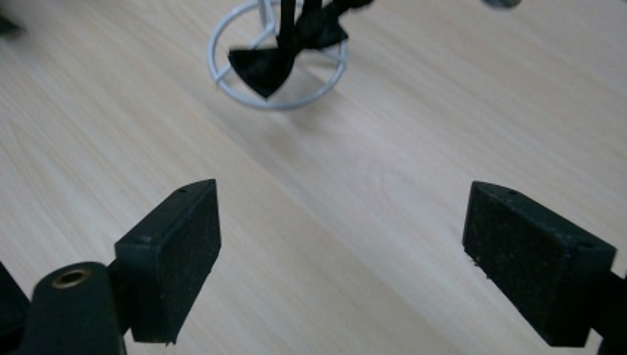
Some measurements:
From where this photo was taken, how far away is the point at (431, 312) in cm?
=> 23.7
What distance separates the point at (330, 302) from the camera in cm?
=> 23.8
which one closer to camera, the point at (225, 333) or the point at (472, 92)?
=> point at (225, 333)
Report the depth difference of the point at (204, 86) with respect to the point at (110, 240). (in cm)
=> 5.5
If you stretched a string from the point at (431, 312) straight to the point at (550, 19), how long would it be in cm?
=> 33.2
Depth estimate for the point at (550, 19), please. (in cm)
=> 34.0
